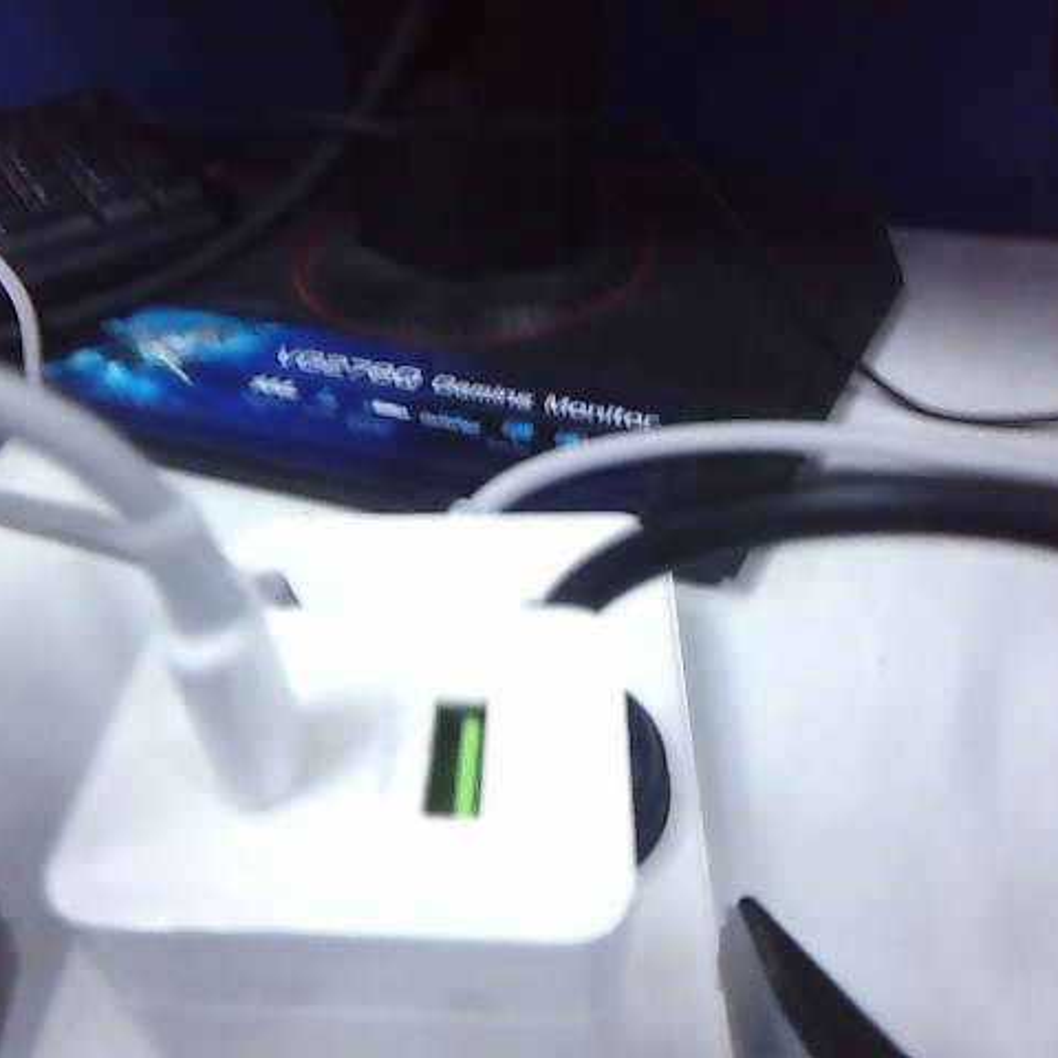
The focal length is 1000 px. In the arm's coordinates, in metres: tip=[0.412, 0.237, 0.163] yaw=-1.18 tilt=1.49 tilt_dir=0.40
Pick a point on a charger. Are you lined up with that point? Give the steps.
Charger: at (373, 805)
Where the gripper would land if it went straight down: (368, 915)
Error right in the image: about 0.005 m
Error up in the image: about -0.006 m (measured parallel to the ground, though from here the point appears above the landing spot)
Image right, in the arm's axes = (cos(yaw), sin(yaw)) = (cos(-1.18), sin(-1.18)) = (0.381, -0.925)
Image up, in the arm's axes = (-sin(yaw), cos(yaw)) = (0.925, 0.381)
Move = error right * image right + error up * image up = 0.005 * (0.381, -0.925) + (-0.006) * (0.925, 0.381) = (-0.004, -0.007) m
Target = tip + move = (0.412, 0.237) + (-0.004, -0.007) = (0.408, 0.230) m
Length of the move = sqrt((-0.004)^2 + (-0.007)^2) = 0.008 m
Lined up (within 0.02 m)? 0.008 < 0.02, so yes
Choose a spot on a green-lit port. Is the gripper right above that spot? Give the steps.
Green-lit port: at (455, 759)
Where the gripper would land if it went straight down: (368, 915)
Error right in the image: about 0.011 m
Error up in the image: about -0.002 m
Image right, in the arm's axes = (cos(yaw), sin(yaw)) = (cos(-1.18), sin(-1.18)) = (0.381, -0.925)
Image up, in the arm's axes = (-sin(yaw), cos(yaw)) = (0.925, 0.381)
Move = error right * image right + error up * image up = 0.011 * (0.381, -0.925) + (-0.002) * (0.925, 0.381) = (0.002, -0.011) m
Target = tip + move = (0.412, 0.237) + (0.002, -0.011) = (0.414, 0.226) m
Length of the move = sqrt(0.002^2 + (-0.011)^2) = 0.011 m
Lined up (within 0.02 m)? 0.011 < 0.02, so yes
